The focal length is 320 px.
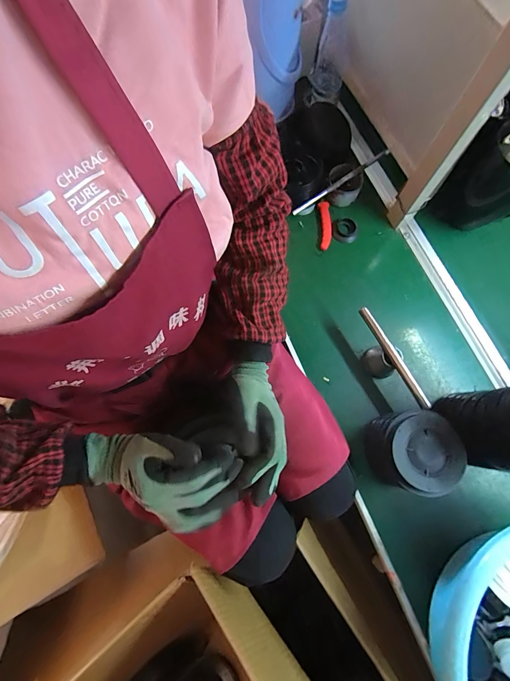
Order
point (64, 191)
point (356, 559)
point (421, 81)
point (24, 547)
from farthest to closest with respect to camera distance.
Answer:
point (356, 559) → point (421, 81) → point (24, 547) → point (64, 191)

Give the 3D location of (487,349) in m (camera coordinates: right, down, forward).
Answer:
(0.457, 0.018, 0.626)

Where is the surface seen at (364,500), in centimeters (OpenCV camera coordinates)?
(18.8, 27.6, 54.9)

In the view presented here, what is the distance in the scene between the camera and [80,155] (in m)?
0.181

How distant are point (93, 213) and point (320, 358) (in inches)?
19.59

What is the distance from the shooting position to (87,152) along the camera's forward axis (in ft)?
0.599

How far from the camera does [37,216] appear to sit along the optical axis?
174 millimetres

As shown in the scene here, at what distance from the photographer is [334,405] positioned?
1.960 ft

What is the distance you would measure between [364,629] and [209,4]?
0.806m

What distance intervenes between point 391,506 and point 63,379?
1.761 ft

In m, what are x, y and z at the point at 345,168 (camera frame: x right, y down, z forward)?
(0.190, -0.361, 0.672)

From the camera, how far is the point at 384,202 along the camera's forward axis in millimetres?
722

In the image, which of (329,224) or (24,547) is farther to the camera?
(329,224)

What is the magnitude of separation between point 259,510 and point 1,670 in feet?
1.873

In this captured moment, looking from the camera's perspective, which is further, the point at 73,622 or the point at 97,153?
the point at 73,622

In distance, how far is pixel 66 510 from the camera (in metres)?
0.567

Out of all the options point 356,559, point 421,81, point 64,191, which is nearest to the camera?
point 64,191

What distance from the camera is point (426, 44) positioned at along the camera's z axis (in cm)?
53.5

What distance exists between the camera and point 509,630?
438mm

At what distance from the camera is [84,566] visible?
547mm

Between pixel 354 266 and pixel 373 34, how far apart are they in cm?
45.7

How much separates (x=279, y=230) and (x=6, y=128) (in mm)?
302
